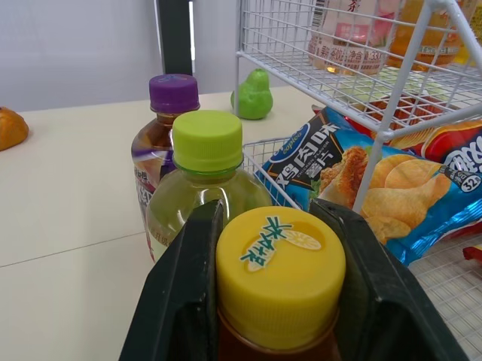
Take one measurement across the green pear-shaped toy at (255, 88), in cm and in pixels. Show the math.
Real size ~ 8.3 cm
Edge pixels: (255, 119), (256, 69)
Apparent size = sqrt((256 - 255)**2 + (119 - 69)**2) = 50 px
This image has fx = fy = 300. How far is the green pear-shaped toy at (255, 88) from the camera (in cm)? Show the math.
Distance from the camera = focal length * real size / apparent size = 300 * 8.3 / 50 = 49.8 cm
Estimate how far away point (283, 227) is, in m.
0.079
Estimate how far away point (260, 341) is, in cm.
6.6
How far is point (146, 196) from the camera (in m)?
0.200
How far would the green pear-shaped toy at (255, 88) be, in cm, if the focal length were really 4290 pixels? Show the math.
Distance from the camera = focal length * real size / apparent size = 4290 * 8.3 / 50 = 712.1 cm
